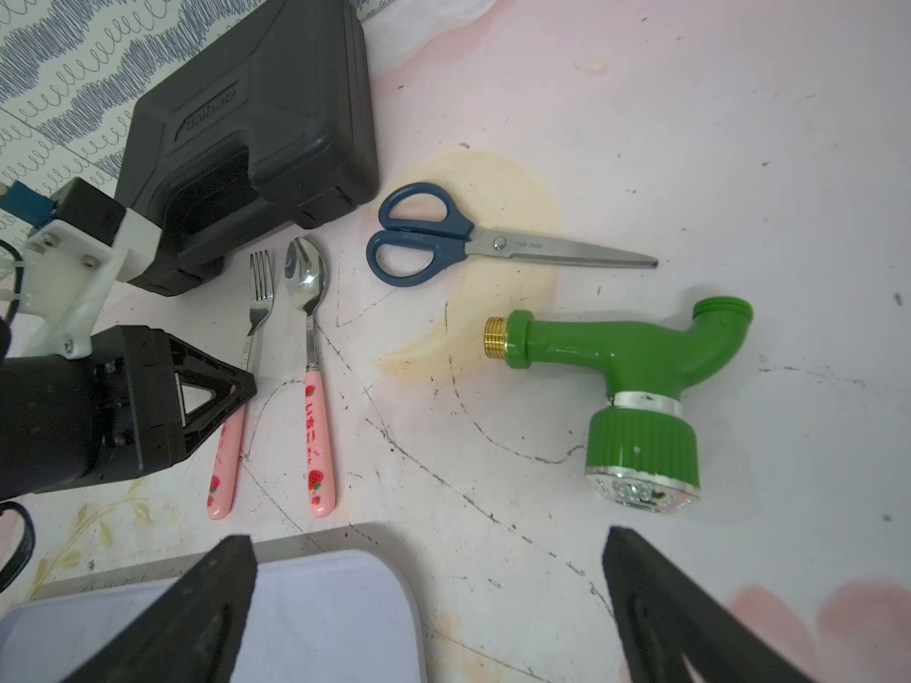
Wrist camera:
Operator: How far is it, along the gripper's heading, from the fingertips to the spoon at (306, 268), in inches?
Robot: Close to 7.8 inches.
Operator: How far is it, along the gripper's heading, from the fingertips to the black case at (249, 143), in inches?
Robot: Close to 8.8 inches.
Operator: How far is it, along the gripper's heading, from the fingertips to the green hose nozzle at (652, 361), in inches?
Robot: Close to 2.8 inches.
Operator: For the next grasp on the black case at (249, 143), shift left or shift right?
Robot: The black case at (249, 143)? left.
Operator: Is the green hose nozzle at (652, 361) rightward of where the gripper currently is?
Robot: yes
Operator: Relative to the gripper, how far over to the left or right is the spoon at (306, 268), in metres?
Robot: It comes to 0.086 metres to the left.
